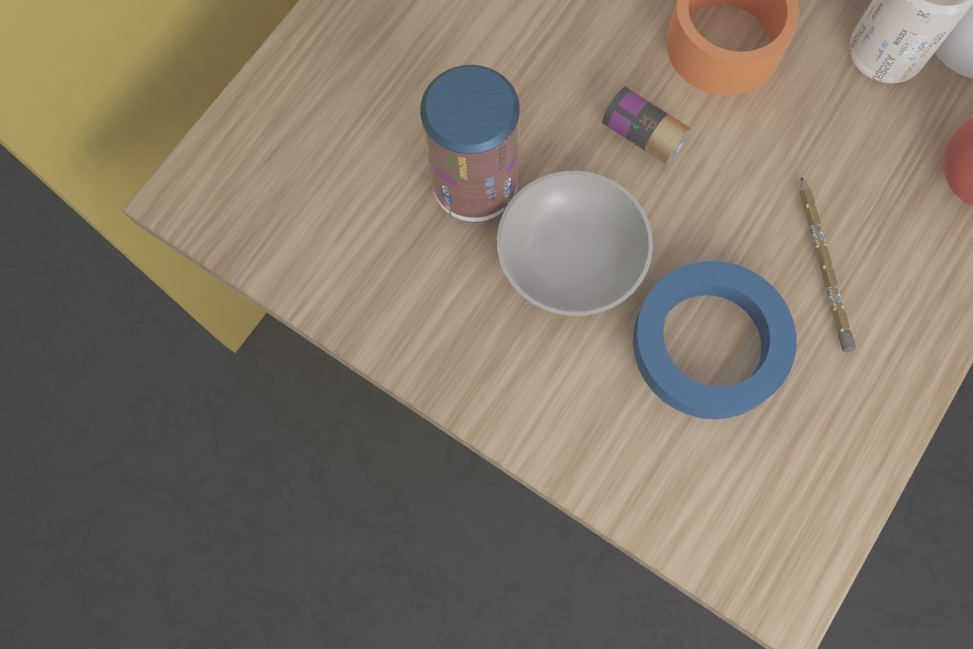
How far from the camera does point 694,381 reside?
646mm

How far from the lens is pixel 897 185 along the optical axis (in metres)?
0.71

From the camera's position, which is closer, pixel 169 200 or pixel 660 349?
pixel 660 349

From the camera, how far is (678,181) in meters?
0.72

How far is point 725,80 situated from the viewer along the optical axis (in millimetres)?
717

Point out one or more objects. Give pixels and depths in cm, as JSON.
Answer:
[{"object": "pencil", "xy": [826, 268], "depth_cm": 68.4}]

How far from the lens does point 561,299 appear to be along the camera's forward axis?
0.68 metres

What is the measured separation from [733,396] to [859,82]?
11.55 inches

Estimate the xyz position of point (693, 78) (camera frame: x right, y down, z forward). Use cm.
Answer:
(16.6, -19.7, 73.2)

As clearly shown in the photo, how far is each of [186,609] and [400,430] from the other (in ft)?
1.21

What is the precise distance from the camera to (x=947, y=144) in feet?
2.25

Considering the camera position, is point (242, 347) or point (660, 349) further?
point (242, 347)

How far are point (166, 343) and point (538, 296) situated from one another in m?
0.83

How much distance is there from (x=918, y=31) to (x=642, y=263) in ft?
0.86

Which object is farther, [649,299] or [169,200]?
[169,200]

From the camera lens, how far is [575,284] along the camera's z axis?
0.69 metres

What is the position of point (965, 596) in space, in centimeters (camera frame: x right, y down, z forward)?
(63.3, 35.9, 121.0)

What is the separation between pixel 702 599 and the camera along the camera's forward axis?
629 mm
